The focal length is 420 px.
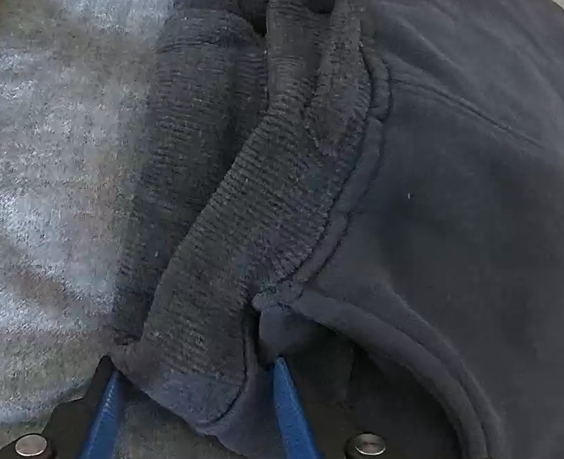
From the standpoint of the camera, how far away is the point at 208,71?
10.4 cm

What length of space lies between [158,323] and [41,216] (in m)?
0.040

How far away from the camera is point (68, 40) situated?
0.109 meters

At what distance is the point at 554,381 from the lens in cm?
13.0

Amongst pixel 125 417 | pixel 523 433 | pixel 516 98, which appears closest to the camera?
pixel 125 417

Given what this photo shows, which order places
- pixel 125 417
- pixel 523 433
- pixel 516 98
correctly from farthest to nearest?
pixel 516 98
pixel 523 433
pixel 125 417

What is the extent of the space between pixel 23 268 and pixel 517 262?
14.9cm

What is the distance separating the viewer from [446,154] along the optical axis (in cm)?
11.5

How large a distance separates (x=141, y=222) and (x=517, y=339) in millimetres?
126

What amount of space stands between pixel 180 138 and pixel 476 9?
158 millimetres

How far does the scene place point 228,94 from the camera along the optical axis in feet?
0.335

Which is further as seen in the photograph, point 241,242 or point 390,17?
point 390,17

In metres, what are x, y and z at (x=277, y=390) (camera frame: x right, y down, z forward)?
(0.000, 0.038, 0.097)

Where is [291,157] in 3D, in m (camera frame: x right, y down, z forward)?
(0.002, -0.016, 0.095)

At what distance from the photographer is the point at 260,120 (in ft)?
0.321

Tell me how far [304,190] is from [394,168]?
0.029 m

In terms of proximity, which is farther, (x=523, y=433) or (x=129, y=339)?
(x=523, y=433)

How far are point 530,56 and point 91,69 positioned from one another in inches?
8.12

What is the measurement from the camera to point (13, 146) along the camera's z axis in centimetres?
9.4

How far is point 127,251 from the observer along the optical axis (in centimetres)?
9.8

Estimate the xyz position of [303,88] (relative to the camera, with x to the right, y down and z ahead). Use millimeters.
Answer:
(6, -33, 96)

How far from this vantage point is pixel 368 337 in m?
0.099
